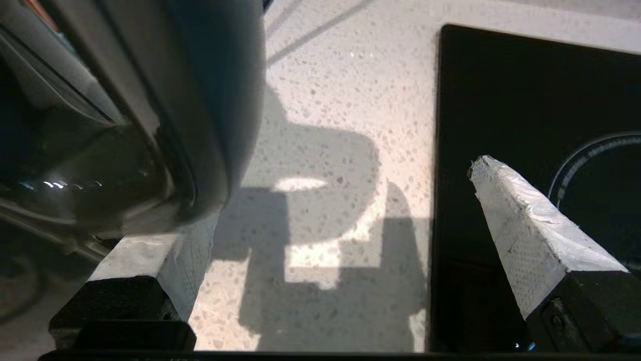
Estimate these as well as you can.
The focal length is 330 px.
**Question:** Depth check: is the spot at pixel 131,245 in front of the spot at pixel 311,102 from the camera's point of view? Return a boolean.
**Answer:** True

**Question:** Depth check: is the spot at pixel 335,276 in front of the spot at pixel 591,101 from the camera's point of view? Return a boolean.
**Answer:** True

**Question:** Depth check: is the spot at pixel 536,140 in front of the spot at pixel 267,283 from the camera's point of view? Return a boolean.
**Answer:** False

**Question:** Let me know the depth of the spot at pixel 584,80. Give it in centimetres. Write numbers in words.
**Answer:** Twenty-three centimetres

